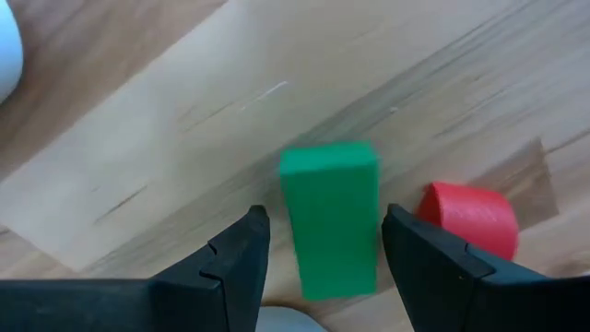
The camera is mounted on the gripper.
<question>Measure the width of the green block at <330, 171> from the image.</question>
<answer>1.1 inches</answer>
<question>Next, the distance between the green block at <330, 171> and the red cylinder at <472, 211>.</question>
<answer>2.1 inches</answer>
